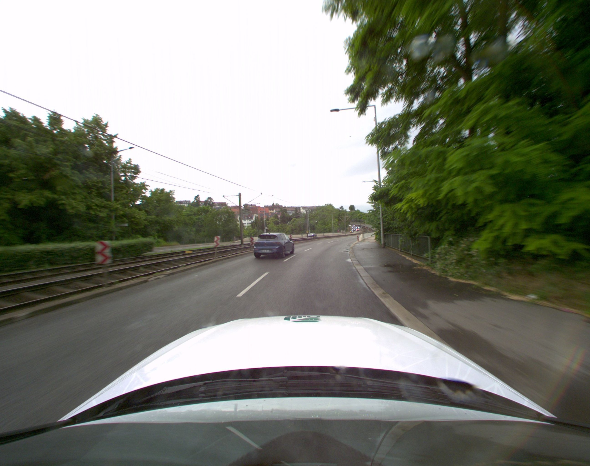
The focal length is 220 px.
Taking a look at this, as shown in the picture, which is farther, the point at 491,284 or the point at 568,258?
the point at 491,284

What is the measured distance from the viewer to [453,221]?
7303 millimetres

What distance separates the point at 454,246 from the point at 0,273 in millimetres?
18358

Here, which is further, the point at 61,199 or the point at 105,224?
the point at 105,224

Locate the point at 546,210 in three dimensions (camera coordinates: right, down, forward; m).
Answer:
(4.08, -0.34, 3.63)

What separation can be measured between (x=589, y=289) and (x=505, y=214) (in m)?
1.61

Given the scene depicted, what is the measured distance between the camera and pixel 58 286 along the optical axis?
7.03 meters

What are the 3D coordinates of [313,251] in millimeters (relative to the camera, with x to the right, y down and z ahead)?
(1056, 1440, 16548)

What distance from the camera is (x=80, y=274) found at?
8.58 m

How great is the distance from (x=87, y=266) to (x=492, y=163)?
1711 centimetres

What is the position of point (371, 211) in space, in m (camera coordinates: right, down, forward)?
(5.73, -1.63, 17.57)

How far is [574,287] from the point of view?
3775 millimetres

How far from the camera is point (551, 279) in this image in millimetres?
4007

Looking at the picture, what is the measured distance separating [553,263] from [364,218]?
50.4 ft

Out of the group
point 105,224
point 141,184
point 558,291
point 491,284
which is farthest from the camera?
point 141,184

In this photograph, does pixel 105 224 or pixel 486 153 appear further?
pixel 105 224

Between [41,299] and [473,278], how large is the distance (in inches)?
435

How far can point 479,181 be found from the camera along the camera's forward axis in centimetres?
418

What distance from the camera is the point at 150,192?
37.4 meters

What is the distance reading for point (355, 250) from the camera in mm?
14770

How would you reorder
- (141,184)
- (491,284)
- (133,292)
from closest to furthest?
(491,284)
(133,292)
(141,184)

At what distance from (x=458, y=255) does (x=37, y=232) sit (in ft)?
125

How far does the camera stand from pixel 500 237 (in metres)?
5.25
